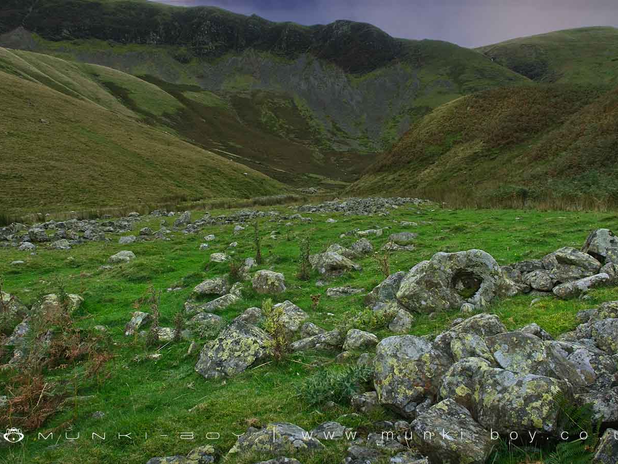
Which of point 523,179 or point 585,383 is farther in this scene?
point 523,179

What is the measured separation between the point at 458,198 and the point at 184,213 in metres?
31.1

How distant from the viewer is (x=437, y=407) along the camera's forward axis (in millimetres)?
4952

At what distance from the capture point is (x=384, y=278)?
1370cm

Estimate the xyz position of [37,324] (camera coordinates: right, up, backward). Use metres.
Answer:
(-6.82, -2.33, -9.23)

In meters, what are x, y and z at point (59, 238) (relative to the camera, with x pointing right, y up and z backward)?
(-19.28, -0.52, -28.27)

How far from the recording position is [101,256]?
74.1ft

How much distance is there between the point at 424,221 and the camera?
27.9 m

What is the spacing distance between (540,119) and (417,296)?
63.0m

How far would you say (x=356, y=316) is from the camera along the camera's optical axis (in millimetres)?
10048

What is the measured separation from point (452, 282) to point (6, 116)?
8162cm

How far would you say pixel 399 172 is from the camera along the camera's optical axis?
222ft

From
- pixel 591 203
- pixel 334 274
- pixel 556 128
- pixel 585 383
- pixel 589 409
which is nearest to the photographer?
pixel 589 409

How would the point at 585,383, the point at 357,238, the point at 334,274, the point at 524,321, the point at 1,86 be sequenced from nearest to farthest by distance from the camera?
the point at 585,383
the point at 524,321
the point at 334,274
the point at 357,238
the point at 1,86

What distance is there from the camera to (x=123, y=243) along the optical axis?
26465 mm

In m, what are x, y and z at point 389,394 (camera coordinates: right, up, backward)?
(1.32, -2.67, -5.78)

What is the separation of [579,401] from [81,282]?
17.8 meters

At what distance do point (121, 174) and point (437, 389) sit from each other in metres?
69.9

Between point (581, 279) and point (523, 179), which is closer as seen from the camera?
point (581, 279)

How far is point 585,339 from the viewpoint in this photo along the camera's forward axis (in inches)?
256

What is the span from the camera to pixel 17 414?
736cm

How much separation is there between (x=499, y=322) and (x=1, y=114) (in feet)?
276

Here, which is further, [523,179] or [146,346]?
[523,179]
